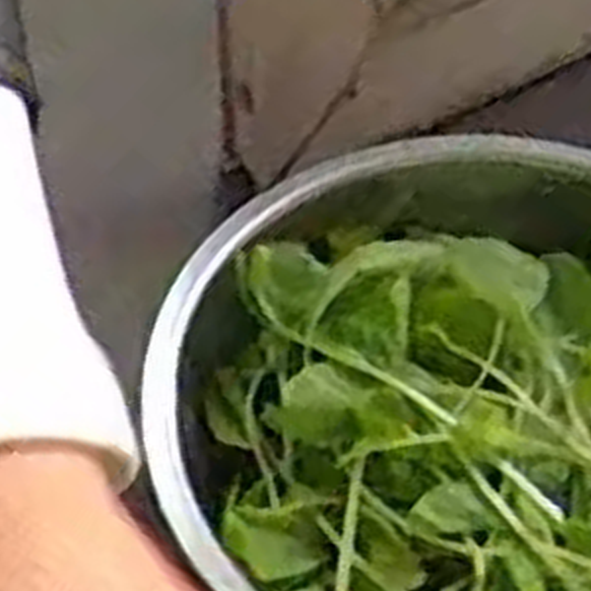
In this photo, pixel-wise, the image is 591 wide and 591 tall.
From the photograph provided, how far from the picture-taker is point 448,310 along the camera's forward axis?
0.550 metres

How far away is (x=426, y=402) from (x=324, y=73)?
0.175m

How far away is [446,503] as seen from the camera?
1.652 feet

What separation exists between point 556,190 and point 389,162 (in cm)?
7.2

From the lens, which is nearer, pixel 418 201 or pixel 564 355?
pixel 564 355

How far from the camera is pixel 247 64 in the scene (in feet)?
2.097

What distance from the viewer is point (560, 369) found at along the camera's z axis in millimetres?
535

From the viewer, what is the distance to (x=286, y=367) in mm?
534

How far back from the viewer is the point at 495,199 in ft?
2.027

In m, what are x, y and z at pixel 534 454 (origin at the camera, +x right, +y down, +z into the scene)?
(0.085, 0.056, 0.515)

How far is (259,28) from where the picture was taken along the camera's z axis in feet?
2.046

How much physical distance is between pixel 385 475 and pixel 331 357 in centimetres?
4.8

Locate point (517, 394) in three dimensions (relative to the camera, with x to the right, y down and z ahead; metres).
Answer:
(0.080, 0.036, 0.524)

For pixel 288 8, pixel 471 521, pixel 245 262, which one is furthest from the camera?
pixel 288 8

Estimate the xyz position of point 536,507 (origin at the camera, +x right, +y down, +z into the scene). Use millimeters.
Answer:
(84, 74, 507)

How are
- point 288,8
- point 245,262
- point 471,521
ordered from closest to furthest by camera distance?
point 471,521 → point 245,262 → point 288,8

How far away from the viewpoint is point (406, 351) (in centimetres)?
53.5

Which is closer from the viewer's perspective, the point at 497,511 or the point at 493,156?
the point at 497,511

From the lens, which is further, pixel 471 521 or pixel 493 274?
pixel 493 274

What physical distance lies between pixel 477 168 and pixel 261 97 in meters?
0.107

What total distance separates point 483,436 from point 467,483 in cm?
1.8

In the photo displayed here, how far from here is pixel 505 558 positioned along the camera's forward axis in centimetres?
49.9
